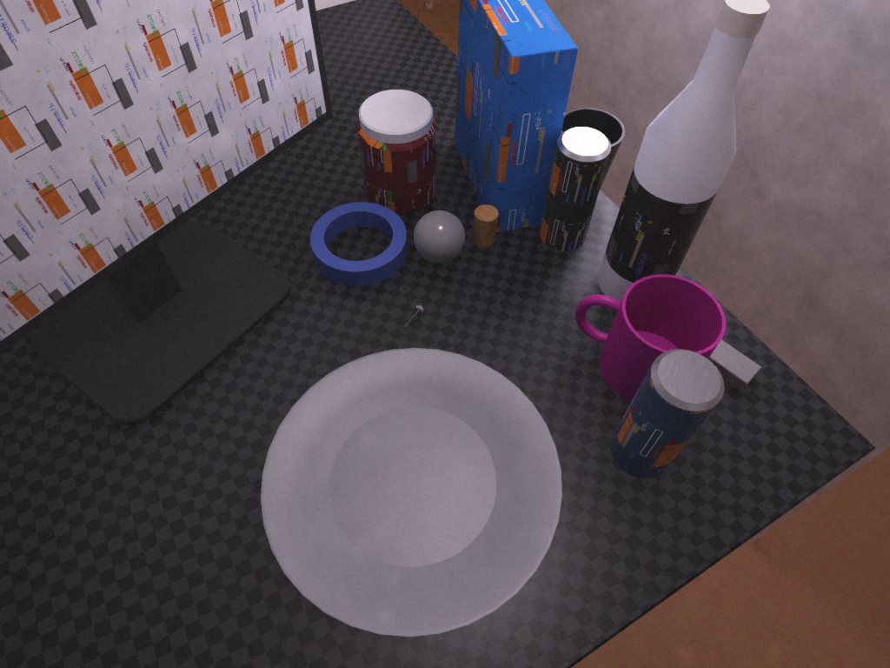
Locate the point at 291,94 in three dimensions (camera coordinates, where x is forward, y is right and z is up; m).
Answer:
(0.615, -0.156, 0.243)

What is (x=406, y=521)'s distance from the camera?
509 millimetres

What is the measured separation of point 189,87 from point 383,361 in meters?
0.291

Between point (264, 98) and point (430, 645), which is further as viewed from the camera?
point (264, 98)

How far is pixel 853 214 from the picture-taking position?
0.798 m

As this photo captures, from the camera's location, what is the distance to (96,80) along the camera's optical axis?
44.9 centimetres

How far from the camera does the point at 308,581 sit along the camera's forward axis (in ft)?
1.526

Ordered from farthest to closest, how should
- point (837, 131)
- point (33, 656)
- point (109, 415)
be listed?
point (837, 131), point (109, 415), point (33, 656)

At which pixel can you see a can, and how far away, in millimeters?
(666, 412), 444 millimeters

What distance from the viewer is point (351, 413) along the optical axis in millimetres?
562

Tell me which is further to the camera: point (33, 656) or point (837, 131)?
point (837, 131)

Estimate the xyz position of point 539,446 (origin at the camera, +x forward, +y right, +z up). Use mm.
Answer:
(534, 83, -99)

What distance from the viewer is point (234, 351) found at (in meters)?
0.609

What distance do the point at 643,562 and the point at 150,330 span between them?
1.670 ft

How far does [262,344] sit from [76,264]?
17.7cm

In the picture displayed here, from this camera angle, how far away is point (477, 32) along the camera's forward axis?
0.611m

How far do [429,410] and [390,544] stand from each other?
0.126 meters

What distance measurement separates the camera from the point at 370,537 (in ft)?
1.644
